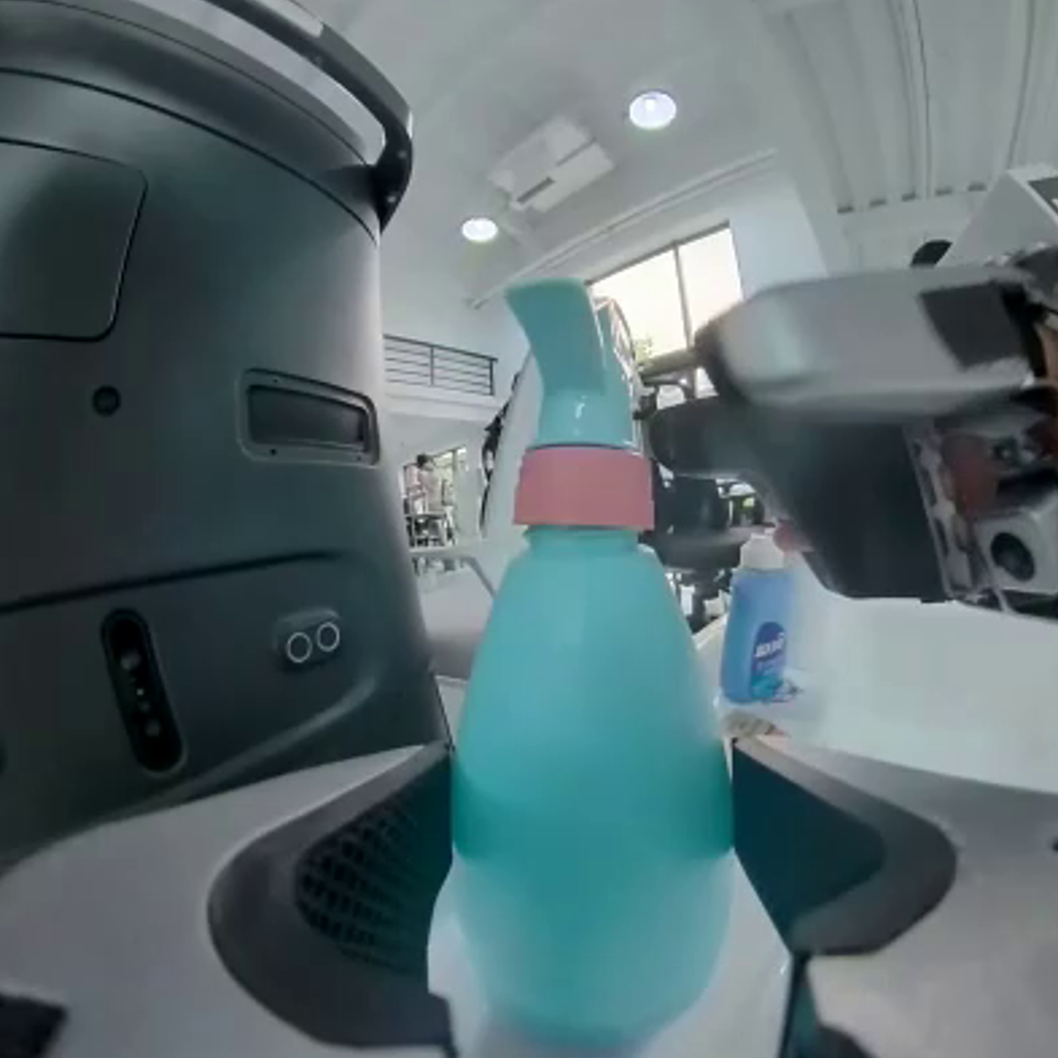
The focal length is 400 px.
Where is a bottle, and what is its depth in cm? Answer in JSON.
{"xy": [585, 760], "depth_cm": 6.6}
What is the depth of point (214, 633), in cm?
19.0
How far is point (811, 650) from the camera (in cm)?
29.3
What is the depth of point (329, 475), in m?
0.28
